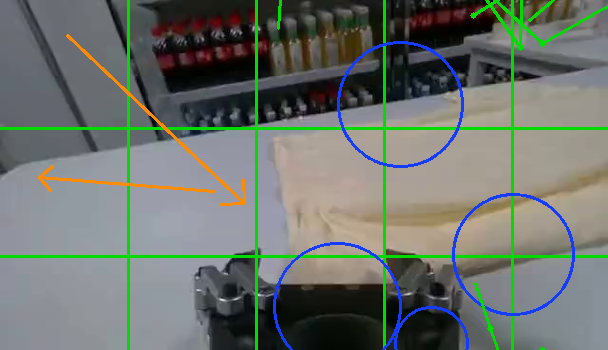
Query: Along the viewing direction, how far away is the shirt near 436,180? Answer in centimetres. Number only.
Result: 35.5
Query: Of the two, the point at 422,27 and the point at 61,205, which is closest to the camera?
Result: point at 61,205
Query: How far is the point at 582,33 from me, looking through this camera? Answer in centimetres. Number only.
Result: 93.6
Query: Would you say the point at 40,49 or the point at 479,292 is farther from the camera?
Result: point at 40,49
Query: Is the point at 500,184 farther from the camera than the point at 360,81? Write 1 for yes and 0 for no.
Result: 0
